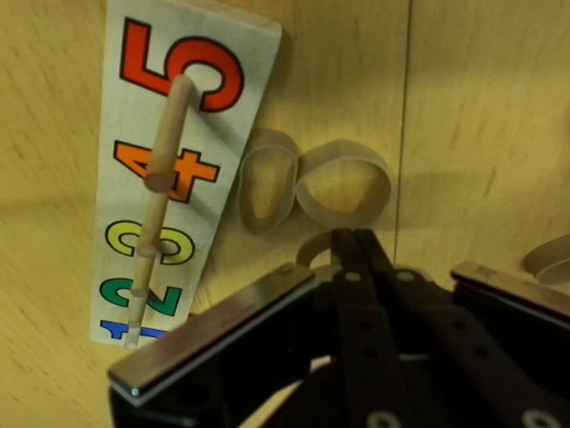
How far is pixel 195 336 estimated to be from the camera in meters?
0.10

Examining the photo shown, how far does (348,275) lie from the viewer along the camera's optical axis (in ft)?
0.42

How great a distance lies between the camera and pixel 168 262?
0.21 metres

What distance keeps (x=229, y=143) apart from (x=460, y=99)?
3.49 inches

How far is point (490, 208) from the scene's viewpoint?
0.666 ft

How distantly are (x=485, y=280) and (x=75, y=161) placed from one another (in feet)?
0.54

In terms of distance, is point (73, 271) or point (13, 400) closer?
point (73, 271)

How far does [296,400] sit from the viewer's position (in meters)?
0.09

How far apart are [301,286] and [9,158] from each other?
0.14 metres

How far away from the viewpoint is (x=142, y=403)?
8.2 cm

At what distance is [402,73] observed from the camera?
0.16 metres

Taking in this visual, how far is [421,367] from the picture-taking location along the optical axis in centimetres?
9.3

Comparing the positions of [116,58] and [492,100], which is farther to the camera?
[492,100]

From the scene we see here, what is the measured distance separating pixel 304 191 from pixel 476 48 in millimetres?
86

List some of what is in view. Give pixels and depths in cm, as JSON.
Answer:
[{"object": "pale wooden board", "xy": [119, 124], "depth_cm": 15.9}]

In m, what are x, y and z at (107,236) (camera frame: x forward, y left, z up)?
(0.200, 0.082, -0.010)

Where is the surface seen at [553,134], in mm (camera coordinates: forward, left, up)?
(175, -107, 32)

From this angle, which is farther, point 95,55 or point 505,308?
point 95,55
